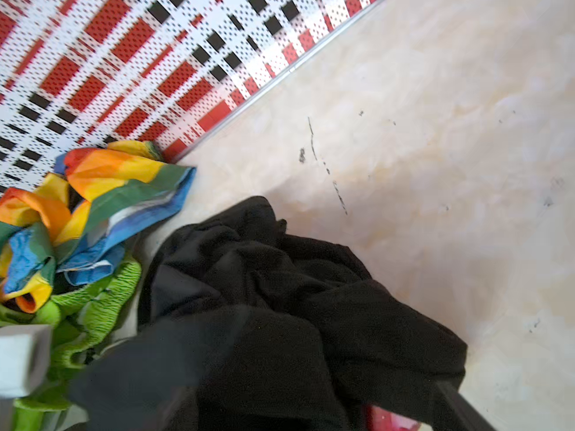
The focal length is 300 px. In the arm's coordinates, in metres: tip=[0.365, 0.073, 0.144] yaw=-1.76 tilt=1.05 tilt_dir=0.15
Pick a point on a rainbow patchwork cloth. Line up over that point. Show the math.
Rainbow patchwork cloth: pixel (37, 239)
Where the gripper would land: (416, 403)
Gap right in the image ≈ -0.411 m
Gap up in the image ≈ 0.174 m
Image right, in the arm's axes = (cos(yaw), sin(yaw)) = (cos(-1.76), sin(-1.76)) = (-0.188, -0.982)
Image up, in the arm's axes = (-sin(yaw), cos(yaw)) = (0.982, -0.188)
Move = gap right × image right + gap up × image up = -0.411 × (-0.188, -0.982) + 0.174 × (0.982, -0.188) = (0.248, 0.371) m
New position = tip + move = (0.365, 0.073) + (0.248, 0.371) = (0.613, 0.444) m
Length of the move = √(0.248² + 0.371²) = 0.446 m
Lined up before moving (within 0.02 m)? 0.446 ≥ 0.02, so no
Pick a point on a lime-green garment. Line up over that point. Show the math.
Lime-green garment: pixel (81, 312)
Where the gripper would land: (416, 403)
Gap right in the image ≈ -0.427 m
Gap up in the image ≈ 0.107 m
Image right, in the arm's axes = (cos(yaw), sin(yaw)) = (cos(-1.76), sin(-1.76)) = (-0.188, -0.982)
Image up, in the arm's axes = (-sin(yaw), cos(yaw)) = (0.982, -0.188)
Move = gap right × image right + gap up × image up = -0.427 × (-0.188, -0.982) + 0.107 × (0.982, -0.188) = (0.185, 0.399) m
New position = tip + move = (0.365, 0.073) + (0.185, 0.399) = (0.550, 0.472) m
Length of the move = √(0.185² + 0.399²) = 0.440 m
Lined up before moving (within 0.02 m)? 0.440 ≥ 0.02, so no
